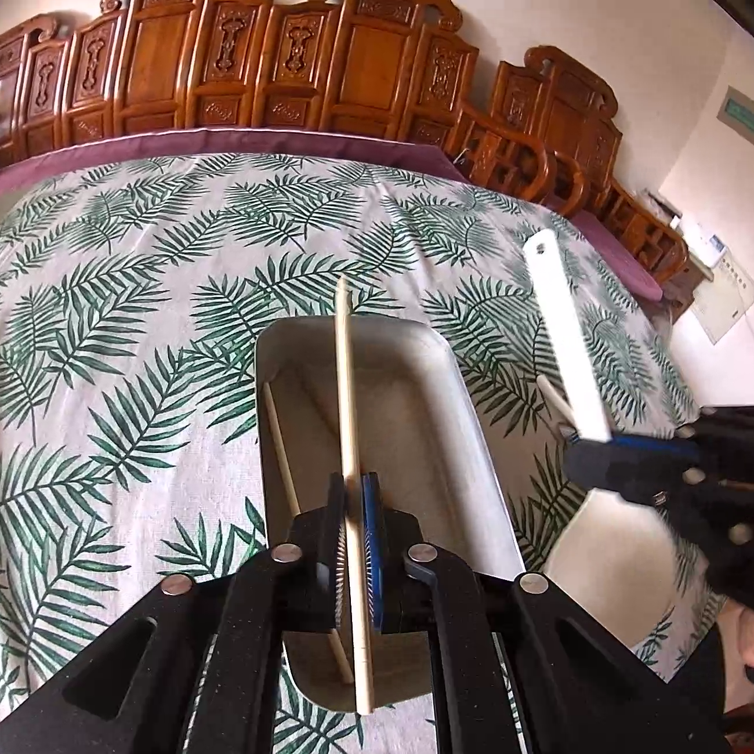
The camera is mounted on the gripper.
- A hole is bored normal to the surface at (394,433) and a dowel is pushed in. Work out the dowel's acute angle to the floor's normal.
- approx. 1 deg
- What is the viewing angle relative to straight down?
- approx. 39 deg
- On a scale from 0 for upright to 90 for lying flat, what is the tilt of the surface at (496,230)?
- approx. 90 deg
